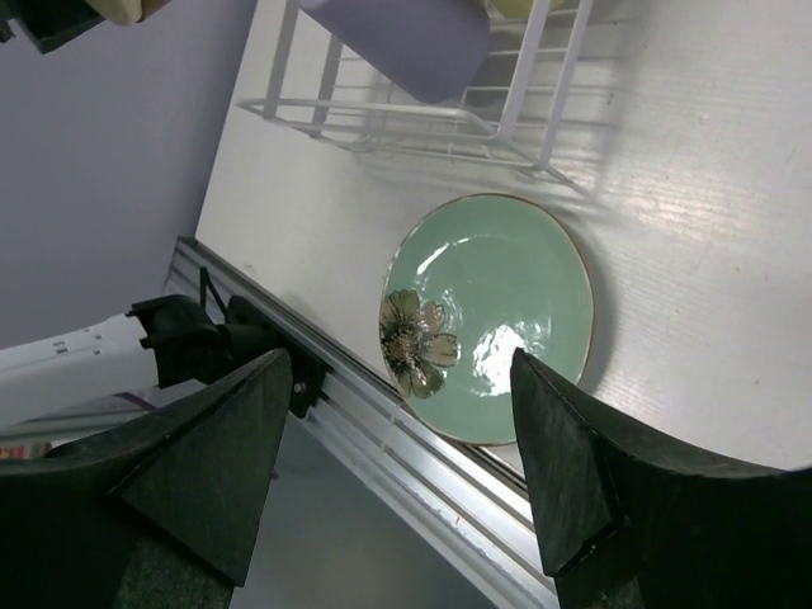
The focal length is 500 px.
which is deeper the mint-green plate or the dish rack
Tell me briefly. My answer is the mint-green plate.
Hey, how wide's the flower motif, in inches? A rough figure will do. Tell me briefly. It's about 2 inches across.
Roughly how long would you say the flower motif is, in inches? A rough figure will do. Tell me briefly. close to 4 inches
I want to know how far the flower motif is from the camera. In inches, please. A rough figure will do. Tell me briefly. The flower motif sits about 18 inches away.
